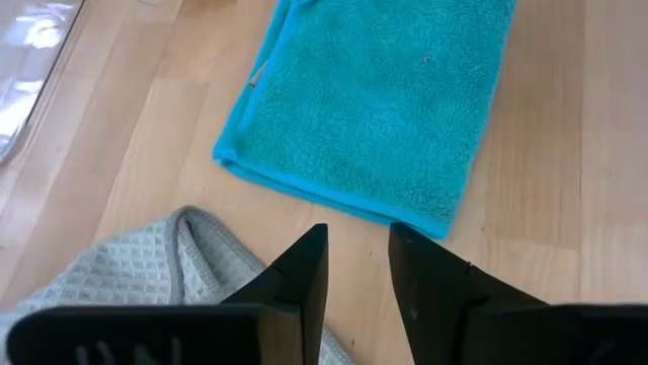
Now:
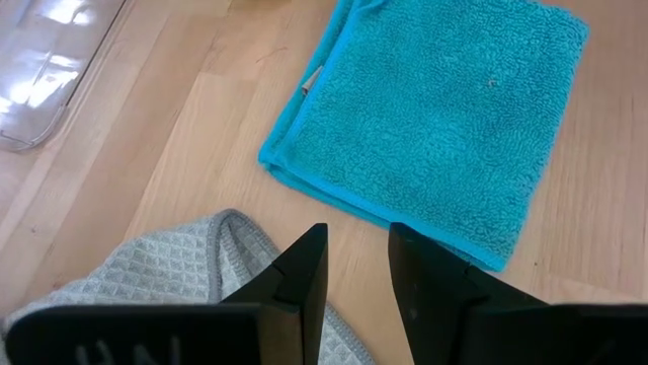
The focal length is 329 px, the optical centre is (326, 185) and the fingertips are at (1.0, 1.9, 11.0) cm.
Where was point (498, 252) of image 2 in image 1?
[439, 219]
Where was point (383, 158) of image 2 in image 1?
[328, 142]
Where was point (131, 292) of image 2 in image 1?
[93, 294]
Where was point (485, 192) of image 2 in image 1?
[423, 163]
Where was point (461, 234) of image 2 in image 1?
[402, 205]
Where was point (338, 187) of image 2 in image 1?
[288, 174]
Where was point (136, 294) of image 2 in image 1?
[99, 295]
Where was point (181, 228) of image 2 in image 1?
[140, 229]
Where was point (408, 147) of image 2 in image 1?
[352, 129]
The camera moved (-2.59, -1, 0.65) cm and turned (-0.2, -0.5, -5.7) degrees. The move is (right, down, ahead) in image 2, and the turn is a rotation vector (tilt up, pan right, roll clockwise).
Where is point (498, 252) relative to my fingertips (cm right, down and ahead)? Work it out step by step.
Same point in image 1: (439, 219)
Lens distortion: small
Corrected for the turn = (439, 219) rotated by (0.2, 0.5, 5.7) degrees = (438, 229)
Parallax in x = 438 - 498 = -60 px
Pixels from centre = 438 - 326 = 112 px
Depth = (focal length * move right - pixels from centre * move ahead) / parallax = (329 * (-2.59) - 112 * 0.65) / (-60) = (-852.11 - 72.8) / (-60) = -924.91 / (-60) = 15.4 cm
Right of the camera = (x - centre x) * depth / focal length = (498 - 326) * 15.4 / 329 = 8.1 cm
Down from the camera = (y - centre y) * depth / focal length = (252 - 185) * 15.4 / 329 = 3.1 cm
Offset = (right, down, depth) - fingertips = (8.1, 3.1, 15.4) - (1.0, 1.9, 11.0) = (7.1, 1.2, 4.4) cm
Between the fingers? no
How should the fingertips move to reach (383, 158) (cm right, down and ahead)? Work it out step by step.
Same point in image 1: (328, 142)
Lens distortion: small
Corrected for the turn = (328, 142) rotated by (0.2, 0.5, 5.7) degrees = (335, 141)
Parallax in x = 335 - 383 = -48 px
Pixels from centre = 335 - 326 = 9 px
Depth = (focal length * move right - pixels from centre * move ahead) / parallax = (329 * (-2.59) - 9 * 0.65) / (-48) = (-852.11 - 5.85) / (-48) = -857.96 / (-48) = 17.9 cm
Right of the camera = (x - centre x) * depth / focal length = (383 - 326) * 17.9 / 329 = 3.1 cm
Down from the camera = (y - centre y) * depth / focal length = (158 - 185) * 17.9 / 329 = -1.5 cm
Offset = (right, down, depth) - fingertips = (3.1, -1.5, 17.9) - (1.0, 1.9, 11.0) = (2.1, -3.4, 6.9) cm
Between the fingers? no
